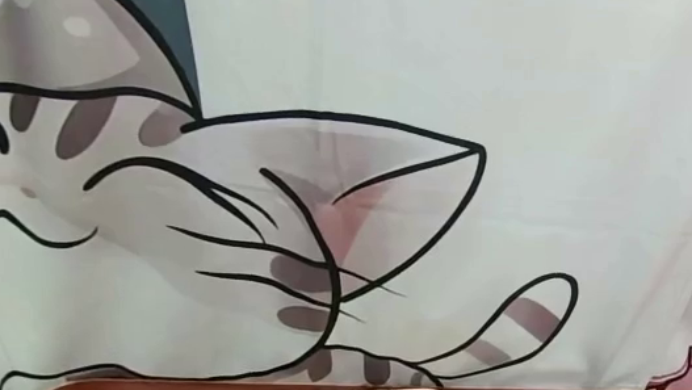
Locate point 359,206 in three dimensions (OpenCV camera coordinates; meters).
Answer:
(0.013, 0.012, 0.627)

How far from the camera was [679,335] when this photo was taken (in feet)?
2.128

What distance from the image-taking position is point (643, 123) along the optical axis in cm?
53.2

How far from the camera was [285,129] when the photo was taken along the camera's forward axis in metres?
0.608

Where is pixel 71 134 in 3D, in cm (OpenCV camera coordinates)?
(-21.6, -4.9, 63.4)

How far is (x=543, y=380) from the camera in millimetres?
717

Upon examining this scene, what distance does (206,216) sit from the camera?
67.5 centimetres

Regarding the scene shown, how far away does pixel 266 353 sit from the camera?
74.8 cm

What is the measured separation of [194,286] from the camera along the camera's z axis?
2.390 ft

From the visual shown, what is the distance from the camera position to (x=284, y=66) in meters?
0.575

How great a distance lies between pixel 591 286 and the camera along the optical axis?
2.032 ft
